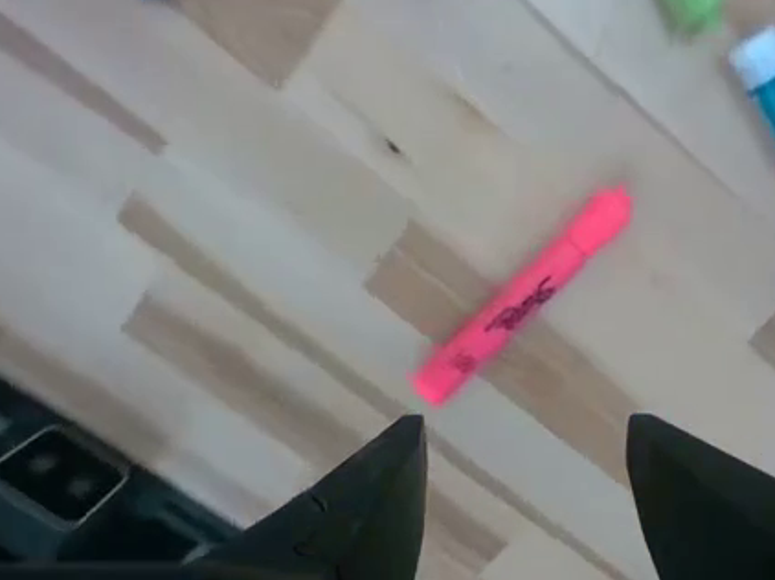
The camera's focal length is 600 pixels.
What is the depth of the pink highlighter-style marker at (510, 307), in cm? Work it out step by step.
True span ≈ 12.2 cm
Edge pixels: (420, 396), (627, 193)
Span in the image = √((627 − 420)² + (396 − 193)²) = 290 px
Distance = focal length × true span / span in the image = 600 × 12.2 / 290 = 25.2 cm
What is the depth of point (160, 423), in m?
0.282
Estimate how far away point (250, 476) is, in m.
0.290
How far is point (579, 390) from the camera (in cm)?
27.5
